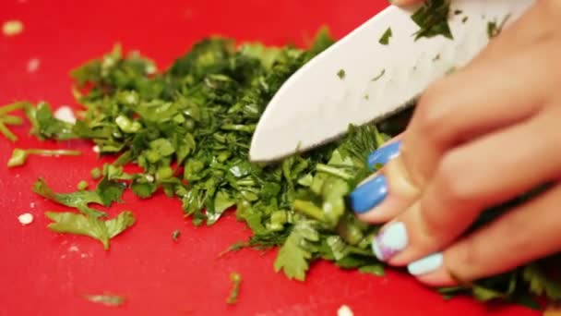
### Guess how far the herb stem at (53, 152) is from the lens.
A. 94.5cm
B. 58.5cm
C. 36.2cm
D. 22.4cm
C

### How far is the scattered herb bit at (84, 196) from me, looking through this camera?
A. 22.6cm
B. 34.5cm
B

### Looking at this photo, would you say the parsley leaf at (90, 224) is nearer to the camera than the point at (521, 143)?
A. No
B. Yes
A

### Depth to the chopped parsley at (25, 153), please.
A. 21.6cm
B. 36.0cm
B

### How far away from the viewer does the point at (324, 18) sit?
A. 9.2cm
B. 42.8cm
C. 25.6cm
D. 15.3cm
B

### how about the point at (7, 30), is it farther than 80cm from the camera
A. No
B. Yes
A

